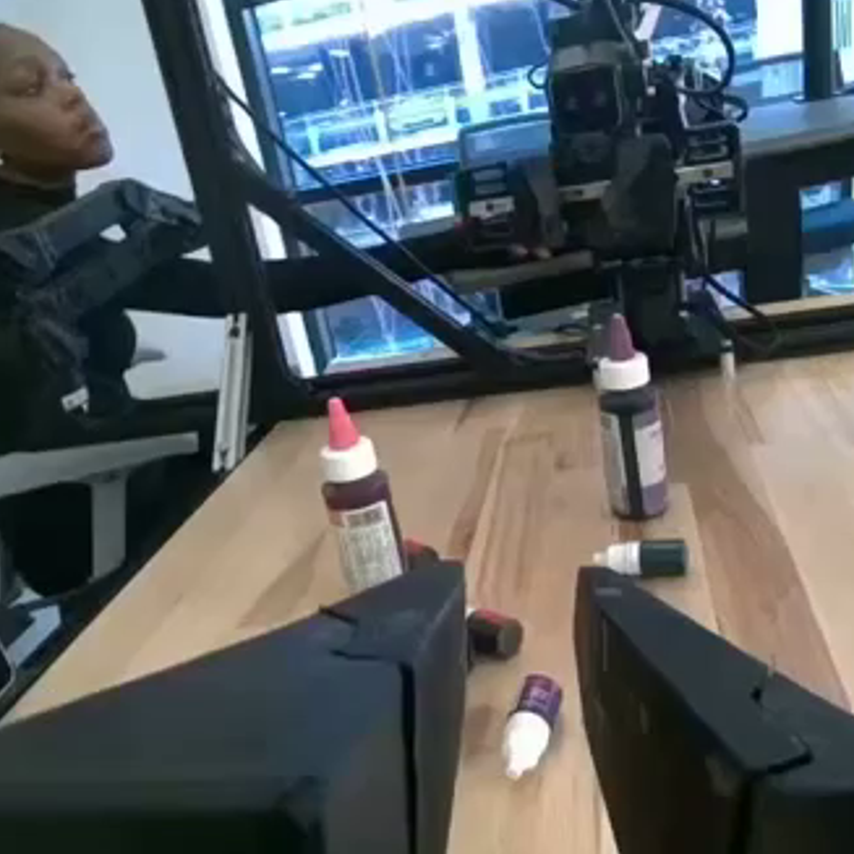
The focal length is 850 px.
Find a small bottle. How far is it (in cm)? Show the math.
Location: (356, 479)
Endpoints: (324, 500), (387, 483)
Size in pixels = sqrt((387 - 324)^2 + (500 - 483)^2) = 65 px
Real size ≈ 3.3 cm
Depth = focal length * real size / size in pixels = 850 * 3.3 / 65 = 43.2 cm
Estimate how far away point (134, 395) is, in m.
0.904
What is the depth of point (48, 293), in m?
0.830
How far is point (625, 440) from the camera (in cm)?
47.8
